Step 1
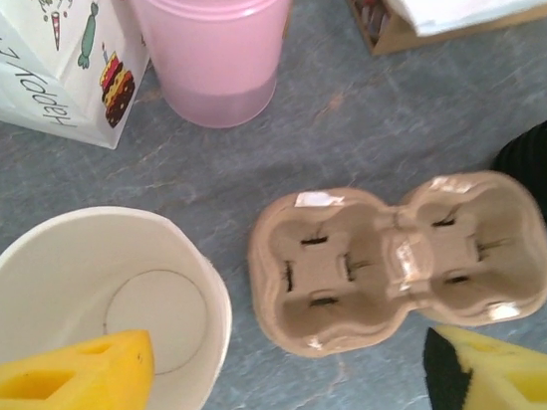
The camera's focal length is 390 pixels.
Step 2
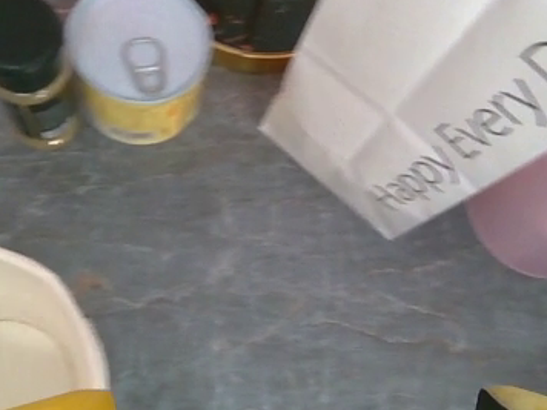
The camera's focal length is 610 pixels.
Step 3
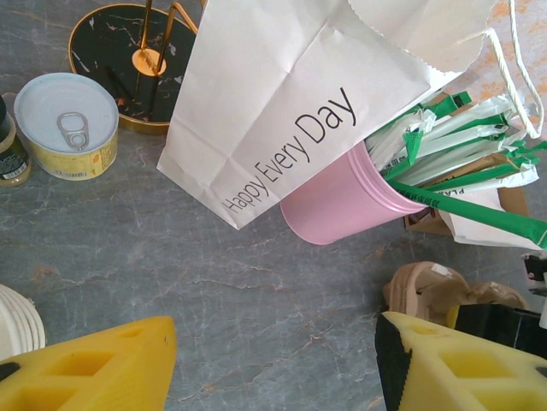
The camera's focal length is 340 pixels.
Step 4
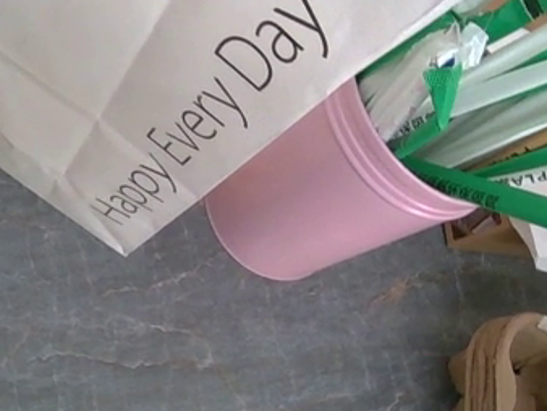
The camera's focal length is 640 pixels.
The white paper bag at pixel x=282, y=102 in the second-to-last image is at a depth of 19.9 centimeters.
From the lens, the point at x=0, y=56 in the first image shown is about 21.8 centimeters away.
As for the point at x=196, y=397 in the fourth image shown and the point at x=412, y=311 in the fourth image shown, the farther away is the point at x=412, y=311 in the fourth image shown.
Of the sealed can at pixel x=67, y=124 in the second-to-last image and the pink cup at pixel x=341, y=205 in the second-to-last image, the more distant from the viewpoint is the pink cup.
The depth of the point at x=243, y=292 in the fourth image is 39.8 centimeters.
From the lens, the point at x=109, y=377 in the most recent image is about 33.9 centimeters away.
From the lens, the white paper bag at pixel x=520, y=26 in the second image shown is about 20.1 centimeters away.
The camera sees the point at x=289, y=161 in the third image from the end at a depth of 38.6 centimeters.
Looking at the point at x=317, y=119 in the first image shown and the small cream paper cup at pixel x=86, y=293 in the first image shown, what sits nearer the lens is the small cream paper cup at pixel x=86, y=293 in the first image shown.
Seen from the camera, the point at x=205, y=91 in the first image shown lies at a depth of 29.3 centimeters.
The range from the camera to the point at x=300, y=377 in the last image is 40.0 centimeters.
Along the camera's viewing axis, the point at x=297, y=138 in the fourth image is 31.6 centimeters out.
